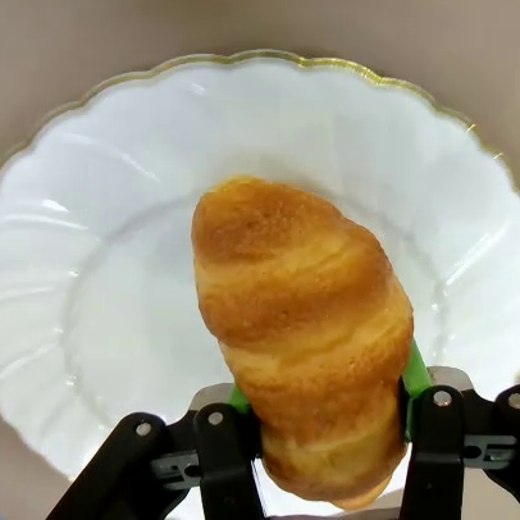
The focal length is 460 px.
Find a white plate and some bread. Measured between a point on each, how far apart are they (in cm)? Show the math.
White plate: at (86, 334), depth ≈ 14.9 cm
Bread: at (306, 308), depth ≈ 10.7 cm
Offset in the image plane ≈ 7.8 cm
Depth offset = 14.9 - 10.7 = 4.2 cm
Total distance = √(offset in the image plane² + depth offset²) = √(7.8² + 4.2²) = 8.9 cm
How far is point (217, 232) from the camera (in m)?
0.113
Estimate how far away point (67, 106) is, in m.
0.121
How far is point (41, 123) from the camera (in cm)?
12.2
